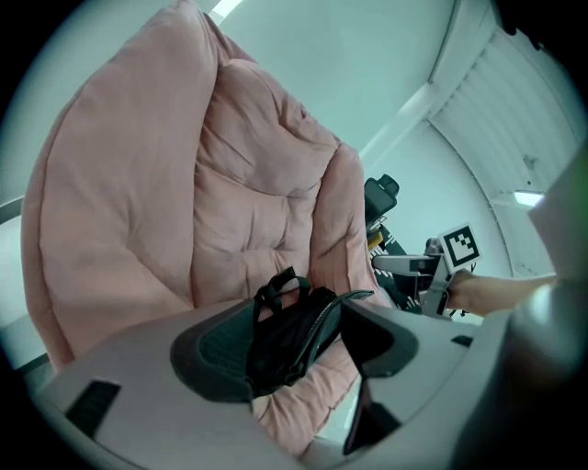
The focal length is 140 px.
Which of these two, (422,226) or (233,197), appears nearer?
(233,197)

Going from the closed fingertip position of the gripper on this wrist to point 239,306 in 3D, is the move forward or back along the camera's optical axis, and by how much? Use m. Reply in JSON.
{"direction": "back", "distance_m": 0.038}

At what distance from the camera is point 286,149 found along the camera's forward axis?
238 mm

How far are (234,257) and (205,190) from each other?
13.9 centimetres

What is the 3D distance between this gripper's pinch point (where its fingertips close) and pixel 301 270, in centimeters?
31.6

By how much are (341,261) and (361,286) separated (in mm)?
105

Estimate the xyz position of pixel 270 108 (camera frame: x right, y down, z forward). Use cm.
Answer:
(-4.0, -20.3, 17.4)

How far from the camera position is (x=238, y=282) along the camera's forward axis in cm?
27.3

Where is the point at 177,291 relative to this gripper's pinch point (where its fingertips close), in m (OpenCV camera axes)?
(-0.165, 0.022, 0.034)

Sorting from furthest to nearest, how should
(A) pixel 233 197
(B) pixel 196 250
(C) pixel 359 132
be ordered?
(C) pixel 359 132 → (A) pixel 233 197 → (B) pixel 196 250

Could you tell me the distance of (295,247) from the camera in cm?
39.6

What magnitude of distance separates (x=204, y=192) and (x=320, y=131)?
0.28 meters

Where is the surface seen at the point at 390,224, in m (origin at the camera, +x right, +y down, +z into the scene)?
(1.712, -0.196, 2.229)

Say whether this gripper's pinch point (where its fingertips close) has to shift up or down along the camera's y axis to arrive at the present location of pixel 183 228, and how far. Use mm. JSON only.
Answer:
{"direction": "up", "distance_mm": 62}

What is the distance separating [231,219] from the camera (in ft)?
0.77

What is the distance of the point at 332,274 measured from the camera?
1.381ft

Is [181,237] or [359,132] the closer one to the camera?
[181,237]

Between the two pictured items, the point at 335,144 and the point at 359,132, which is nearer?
the point at 335,144

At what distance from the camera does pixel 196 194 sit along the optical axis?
6.81 inches

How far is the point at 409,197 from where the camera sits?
6.415ft

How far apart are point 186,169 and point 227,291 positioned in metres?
0.22

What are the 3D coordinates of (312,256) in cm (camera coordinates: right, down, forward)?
(5.6, 7.1, 45.0)

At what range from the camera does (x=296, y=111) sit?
211mm

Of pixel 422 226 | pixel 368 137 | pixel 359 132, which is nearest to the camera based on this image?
pixel 359 132

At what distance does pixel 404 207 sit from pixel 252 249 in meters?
2.70

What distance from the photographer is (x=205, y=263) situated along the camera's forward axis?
0.20m

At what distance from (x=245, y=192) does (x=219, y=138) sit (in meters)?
0.11
